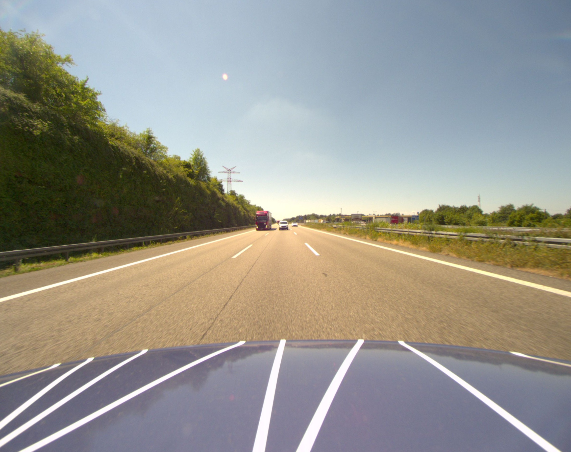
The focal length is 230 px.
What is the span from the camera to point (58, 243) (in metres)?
11.9

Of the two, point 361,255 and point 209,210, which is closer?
point 361,255

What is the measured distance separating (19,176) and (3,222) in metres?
2.77

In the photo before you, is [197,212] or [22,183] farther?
[197,212]

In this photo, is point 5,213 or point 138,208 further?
point 138,208

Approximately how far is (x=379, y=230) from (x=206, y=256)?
14.4 metres

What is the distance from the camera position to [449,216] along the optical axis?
65014mm

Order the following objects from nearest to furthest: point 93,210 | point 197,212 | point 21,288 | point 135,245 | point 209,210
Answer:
point 21,288 → point 93,210 → point 135,245 → point 197,212 → point 209,210

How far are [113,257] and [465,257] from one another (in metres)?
16.2

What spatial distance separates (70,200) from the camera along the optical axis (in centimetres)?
1383

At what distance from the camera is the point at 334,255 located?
1050cm

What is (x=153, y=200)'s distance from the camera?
22915 millimetres

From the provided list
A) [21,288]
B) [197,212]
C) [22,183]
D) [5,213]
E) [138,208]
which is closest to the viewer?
[21,288]

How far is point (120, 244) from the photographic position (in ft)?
43.5

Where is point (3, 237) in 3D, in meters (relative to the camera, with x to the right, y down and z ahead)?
(-12.45, 0.49, 10.00)

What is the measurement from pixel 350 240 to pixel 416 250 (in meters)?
6.26

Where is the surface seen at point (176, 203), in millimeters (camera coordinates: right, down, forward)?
(-12707, -2534, 26511)

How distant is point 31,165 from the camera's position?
12.0 meters

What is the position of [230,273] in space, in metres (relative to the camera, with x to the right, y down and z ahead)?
(-1.86, 1.57, 7.68)

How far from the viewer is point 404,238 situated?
1458 cm

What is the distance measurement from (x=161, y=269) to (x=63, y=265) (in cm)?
484

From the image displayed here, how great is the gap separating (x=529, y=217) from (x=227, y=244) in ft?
184

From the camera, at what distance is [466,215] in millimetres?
63120
